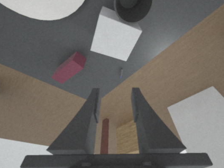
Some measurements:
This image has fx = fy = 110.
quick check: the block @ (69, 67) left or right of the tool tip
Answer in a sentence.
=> To grasp the block @ (69, 67), the jaws have to slide left.
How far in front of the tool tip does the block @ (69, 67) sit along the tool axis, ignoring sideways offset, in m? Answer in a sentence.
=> Depth-wise, along the approach, the block @ (69, 67) lies in front of the fingers by 0.174 m.
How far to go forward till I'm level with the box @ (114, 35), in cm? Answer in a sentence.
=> Ignoring sideways offset, the box @ (114, 35) is ahead of the fingertips along the gripper's axis by 14.5 cm.
